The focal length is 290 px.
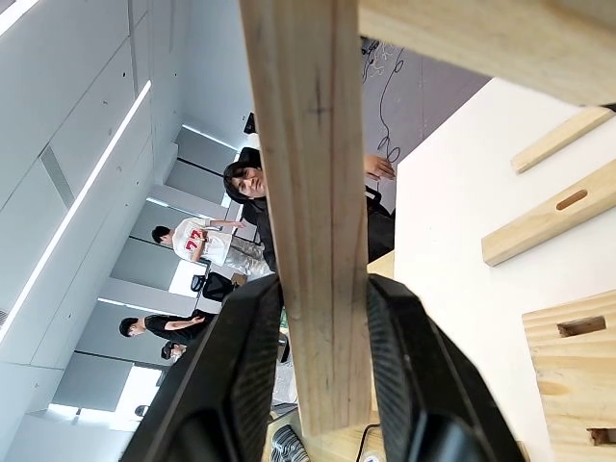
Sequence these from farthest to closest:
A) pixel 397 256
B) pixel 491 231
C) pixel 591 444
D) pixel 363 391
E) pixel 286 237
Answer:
pixel 397 256 → pixel 491 231 → pixel 591 444 → pixel 363 391 → pixel 286 237

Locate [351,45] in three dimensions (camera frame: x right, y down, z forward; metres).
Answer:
(0.008, -0.047, 0.066)

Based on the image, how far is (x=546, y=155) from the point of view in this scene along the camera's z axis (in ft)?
1.16

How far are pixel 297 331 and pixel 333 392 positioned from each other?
0.109 ft

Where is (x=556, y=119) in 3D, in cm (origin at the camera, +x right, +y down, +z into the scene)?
(29.9, -16.9, 36.4)

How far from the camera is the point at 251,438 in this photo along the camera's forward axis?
65 millimetres

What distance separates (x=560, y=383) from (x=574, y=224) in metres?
0.16

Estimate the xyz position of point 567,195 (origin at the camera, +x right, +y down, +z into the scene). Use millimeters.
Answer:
(263, -62, 307)

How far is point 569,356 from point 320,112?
0.32m

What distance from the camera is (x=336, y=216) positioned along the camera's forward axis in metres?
0.08

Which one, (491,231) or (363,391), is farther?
(491,231)

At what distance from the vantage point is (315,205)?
8.0 centimetres

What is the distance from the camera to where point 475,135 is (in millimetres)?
482

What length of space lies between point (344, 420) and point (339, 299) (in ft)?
0.20

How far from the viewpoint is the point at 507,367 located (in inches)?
12.96

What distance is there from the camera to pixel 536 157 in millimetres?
362

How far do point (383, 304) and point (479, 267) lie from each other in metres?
0.38

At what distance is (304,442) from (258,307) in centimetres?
77.5

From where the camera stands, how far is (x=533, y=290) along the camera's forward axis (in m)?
0.33

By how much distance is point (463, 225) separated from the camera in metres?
0.45

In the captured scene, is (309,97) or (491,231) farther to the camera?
(491,231)

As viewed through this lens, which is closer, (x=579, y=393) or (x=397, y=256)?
(x=579, y=393)

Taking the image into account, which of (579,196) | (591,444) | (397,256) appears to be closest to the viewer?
(591,444)
